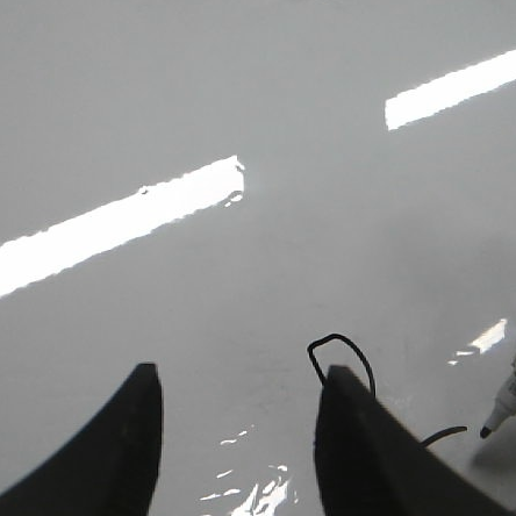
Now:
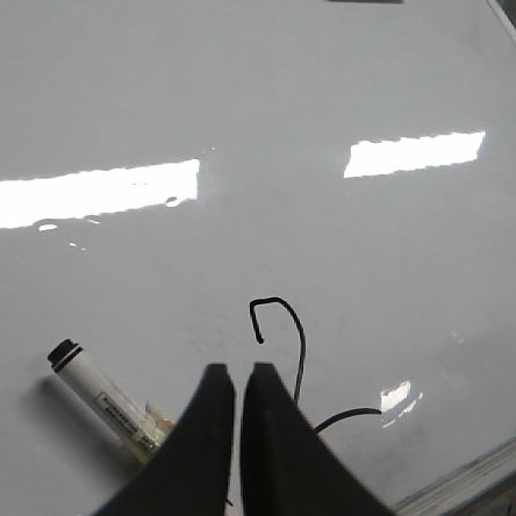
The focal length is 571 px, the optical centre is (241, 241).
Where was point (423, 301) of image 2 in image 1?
[488, 295]
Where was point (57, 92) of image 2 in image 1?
[74, 184]
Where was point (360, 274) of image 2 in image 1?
[415, 285]
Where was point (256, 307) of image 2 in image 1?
[314, 350]
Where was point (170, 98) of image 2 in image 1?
[183, 155]
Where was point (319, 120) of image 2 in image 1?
[338, 130]
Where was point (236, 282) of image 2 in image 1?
[289, 330]
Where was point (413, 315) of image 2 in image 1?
[480, 313]
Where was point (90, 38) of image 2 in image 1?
[93, 118]
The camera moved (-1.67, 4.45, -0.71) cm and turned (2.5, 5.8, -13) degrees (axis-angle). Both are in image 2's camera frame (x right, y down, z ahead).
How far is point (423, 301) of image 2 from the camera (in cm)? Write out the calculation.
In image 1: (488, 295)
Lens distortion: small
Corrected for the turn = (488, 295) rotated by (-2.5, -5.8, 13) degrees = (404, 364)
Disparity in y = 364 - 301 = 63 px
Pixels from centre = 364 - 241 = 123 px
Depth = (focal length * move down - pixels from centre * move ahead) / disparity = (571 * 4.45 - 123 * (-0.71)) / 63 = (2540.95 - (-87.33)) / 63 = 2628.28 / 63 = 41.7 cm
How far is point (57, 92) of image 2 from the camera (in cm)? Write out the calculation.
In image 1: (74, 184)
Lens distortion: small
Corrected for the turn = (74, 184) rotated by (-2.5, -5.8, 13) degrees = (26, 164)
Disparity in y = 164 - 92 = 72 px
Pixels from centre = 164 - 241 = -77 px
Depth = (focal length * move down - pixels from centre * move ahead) / disparity = (571 * 4.45 - (-77) * (-0.71)) / 72 = (2540.95 - 54.67) / 72 = 2486.28 / 72 = 34.5 cm
